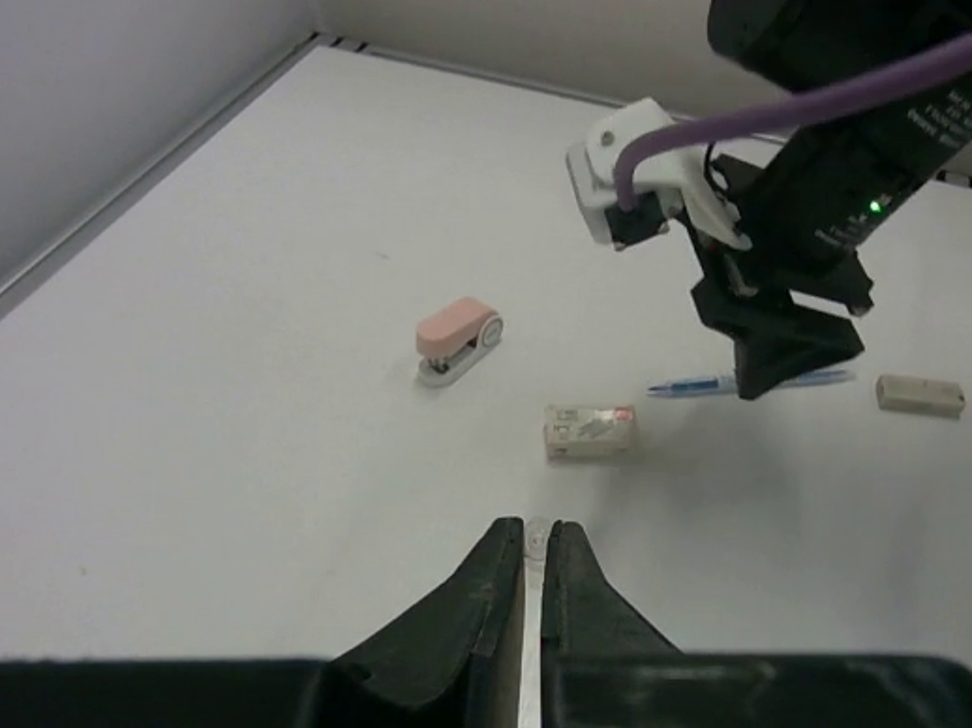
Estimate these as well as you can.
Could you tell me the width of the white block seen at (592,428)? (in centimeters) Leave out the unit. 3.2
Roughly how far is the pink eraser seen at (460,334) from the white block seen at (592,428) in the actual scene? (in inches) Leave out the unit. 4.1
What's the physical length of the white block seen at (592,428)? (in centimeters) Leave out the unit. 5.6
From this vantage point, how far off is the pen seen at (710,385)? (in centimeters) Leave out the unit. 49.0
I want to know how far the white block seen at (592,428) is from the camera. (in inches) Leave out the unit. 17.6
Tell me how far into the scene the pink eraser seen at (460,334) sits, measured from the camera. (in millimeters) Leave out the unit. 468
